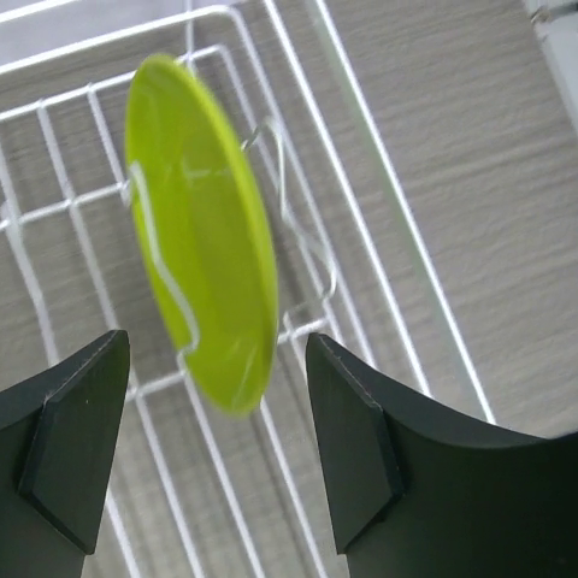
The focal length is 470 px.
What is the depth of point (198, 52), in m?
0.29
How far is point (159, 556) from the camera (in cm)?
26.0
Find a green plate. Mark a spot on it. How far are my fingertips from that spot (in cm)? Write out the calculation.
Where the fingertips would meet: at (214, 345), depth ~ 14.9 cm
Green plate: at (239, 265), depth ~ 15.3 cm
Ahead = object depth - fingertip depth = 15.3 - 14.9 = 0.4 cm
Right of the fingertips ~ 0.8 cm
Down from the fingertips ~ -2.5 cm
Straight-line distance = sqrt(ahead**2 + right**2 + down**2) = sqrt(0.4**2 + 0.8**2 + (-2.5)**2) = 2.7 cm
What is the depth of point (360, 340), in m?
0.28
